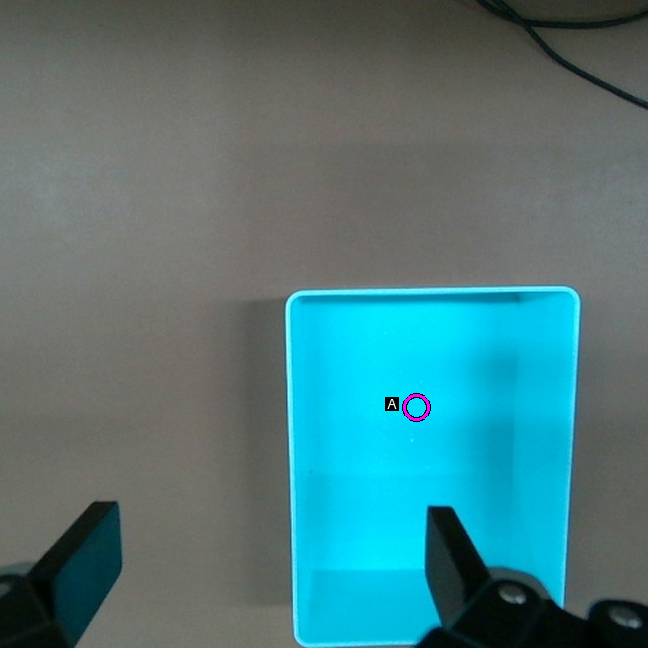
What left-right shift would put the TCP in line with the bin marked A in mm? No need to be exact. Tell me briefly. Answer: Close to 121 mm to the right.
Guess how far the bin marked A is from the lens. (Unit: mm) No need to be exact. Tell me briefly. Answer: Approximately 537 mm.
